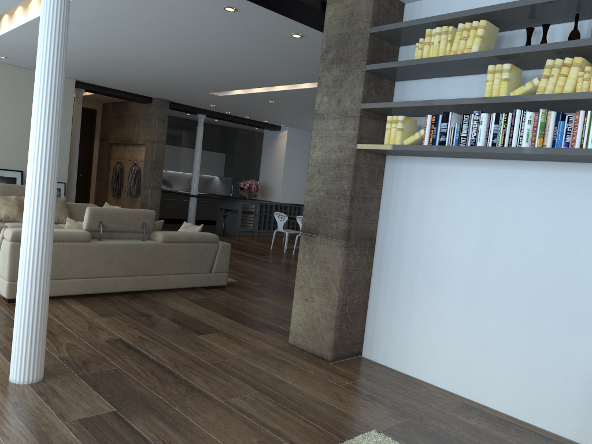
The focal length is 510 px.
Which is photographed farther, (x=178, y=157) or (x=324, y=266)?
(x=178, y=157)

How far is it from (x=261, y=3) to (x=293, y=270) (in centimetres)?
504

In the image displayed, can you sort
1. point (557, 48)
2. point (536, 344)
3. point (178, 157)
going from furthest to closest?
point (178, 157) > point (536, 344) > point (557, 48)

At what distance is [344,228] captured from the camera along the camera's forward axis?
161 inches

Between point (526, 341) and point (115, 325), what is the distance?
334cm

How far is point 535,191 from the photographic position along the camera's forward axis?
11.3 feet

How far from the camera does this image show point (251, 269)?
8.25m

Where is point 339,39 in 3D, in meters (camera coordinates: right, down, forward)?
(0.36, -1.50, 4.20)

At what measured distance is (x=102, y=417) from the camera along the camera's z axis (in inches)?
112

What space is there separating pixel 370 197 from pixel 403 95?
88 cm

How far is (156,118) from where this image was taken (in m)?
11.2

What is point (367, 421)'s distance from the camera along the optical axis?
10.4ft

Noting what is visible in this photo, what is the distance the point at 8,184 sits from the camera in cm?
804

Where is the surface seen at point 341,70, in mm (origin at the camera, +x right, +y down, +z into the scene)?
(374, -1231, 4173)

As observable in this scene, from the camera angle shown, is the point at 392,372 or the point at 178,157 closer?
the point at 392,372

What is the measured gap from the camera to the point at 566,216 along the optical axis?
330cm

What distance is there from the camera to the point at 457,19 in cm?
350

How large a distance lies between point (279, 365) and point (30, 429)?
6.03 ft

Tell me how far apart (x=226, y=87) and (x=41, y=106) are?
6129 millimetres

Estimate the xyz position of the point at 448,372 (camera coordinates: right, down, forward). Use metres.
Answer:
(1.15, 1.13, 3.85)

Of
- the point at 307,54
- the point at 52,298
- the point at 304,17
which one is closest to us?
the point at 304,17

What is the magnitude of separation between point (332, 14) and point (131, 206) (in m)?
9.01

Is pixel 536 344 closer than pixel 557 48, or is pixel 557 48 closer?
pixel 557 48
